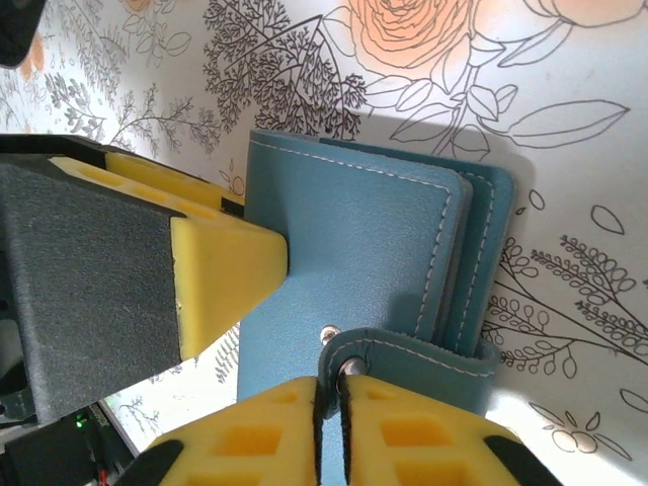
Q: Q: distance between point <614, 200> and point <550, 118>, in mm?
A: 20
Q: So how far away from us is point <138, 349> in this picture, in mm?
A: 92
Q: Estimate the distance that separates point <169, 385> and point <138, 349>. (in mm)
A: 167
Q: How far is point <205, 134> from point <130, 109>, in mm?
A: 73
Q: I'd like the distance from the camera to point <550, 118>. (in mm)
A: 79
